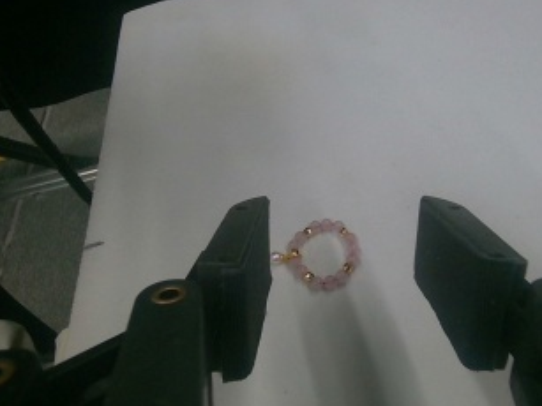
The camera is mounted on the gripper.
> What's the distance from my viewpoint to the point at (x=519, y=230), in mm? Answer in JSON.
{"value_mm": 132}
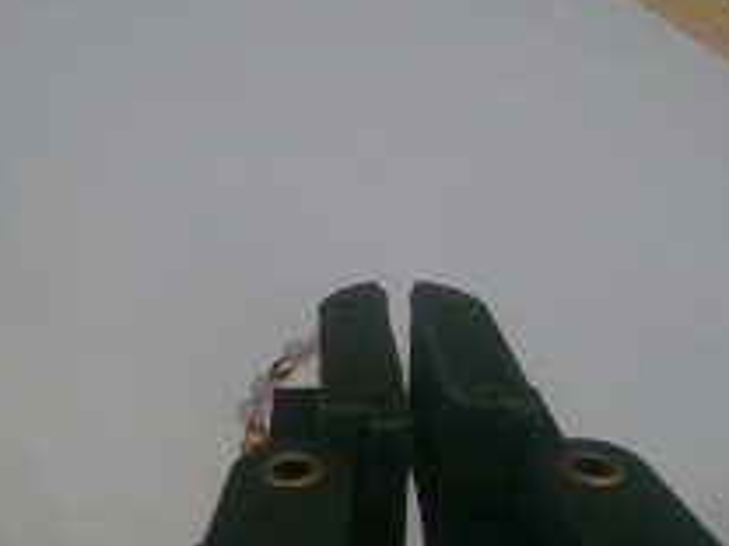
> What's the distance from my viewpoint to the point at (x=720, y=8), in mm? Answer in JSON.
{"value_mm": 473}
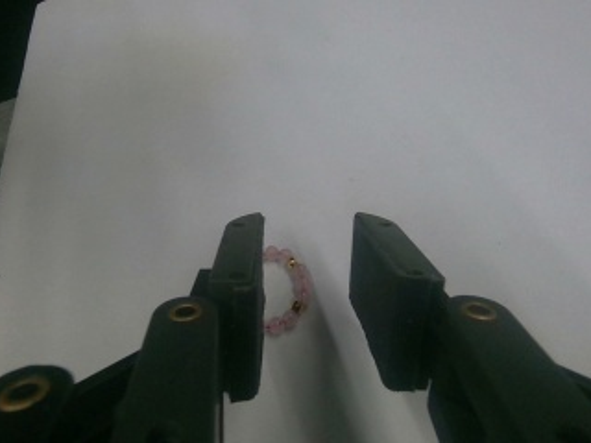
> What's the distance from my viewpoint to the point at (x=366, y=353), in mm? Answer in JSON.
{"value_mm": 111}
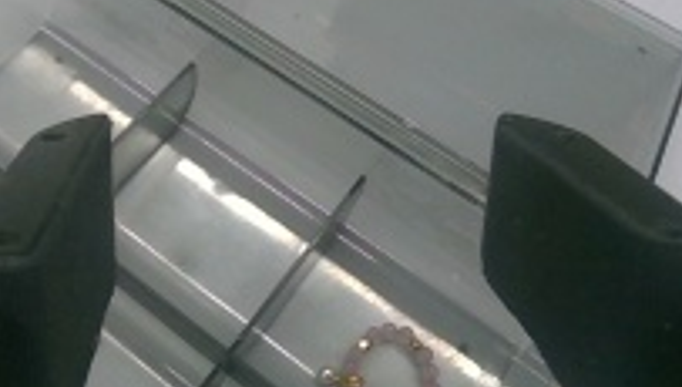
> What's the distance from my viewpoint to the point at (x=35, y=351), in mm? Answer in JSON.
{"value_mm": 66}
